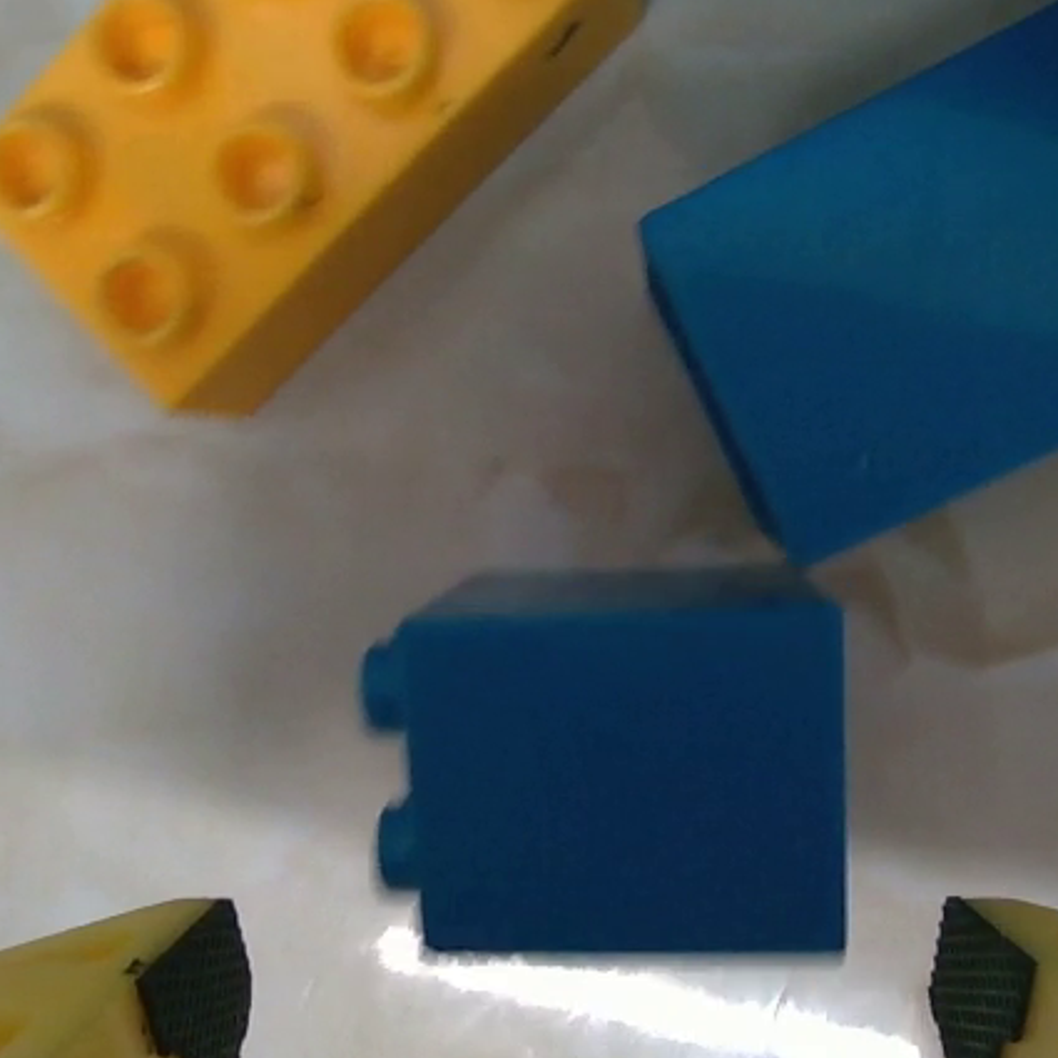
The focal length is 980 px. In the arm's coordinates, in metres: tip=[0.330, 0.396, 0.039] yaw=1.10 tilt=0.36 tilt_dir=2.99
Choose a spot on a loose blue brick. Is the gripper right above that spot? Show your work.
Loose blue brick: pixel (626, 767)
Going straight down, the gripper lands at: (594, 948)
Error right in the image ≈ 0.004 m
Error up in the image ≈ 0.020 m
Image right, in the arm's axes = (cos(yaw), sin(yaw)) = (cos(1.10), sin(1.10)) = (0.454, 0.891)
Image up, in the arm's axes = (-sin(yaw), cos(yaw)) = (-0.891, 0.454)
Move = error right × image right + error up × image up = 0.004 × (0.454, 0.891) + 0.020 × (-0.891, 0.454) = (-0.016, 0.013) m
Target = tip + move = (0.330, 0.396) + (-0.016, 0.013) = (0.314, 0.409) m
Distance to move = √((-0.016)² + 0.013²) = 0.021 m
Lined up (within 0.02 m)? 0.021 ≥ 0.02, so no
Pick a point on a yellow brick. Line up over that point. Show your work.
Yellow brick: pixel (267, 170)
Going straight down, the gripper lands at: (594, 948)
Error right in the image ≈ -0.031 m
Error up in the image ≈ 0.074 m
Image right, in the arm's axes = (cos(yaw), sin(yaw)) = (cos(1.10), sin(1.10)) = (0.454, 0.891)
Image up, in the arm's axes = (-sin(yaw), cos(yaw)) = (-0.891, 0.454)
Move = error right × image right + error up × image up = -0.031 × (0.454, 0.891) + 0.074 × (-0.891, 0.454) = (-0.080, 0.006) m
Target = tip + move = (0.330, 0.396) + (-0.080, 0.006) = (0.250, 0.402) m
Distance to move = √((-0.080)² + 0.006²) = 0.080 m
Lined up already (within 0.02 m)? 0.080 ≥ 0.02, so no
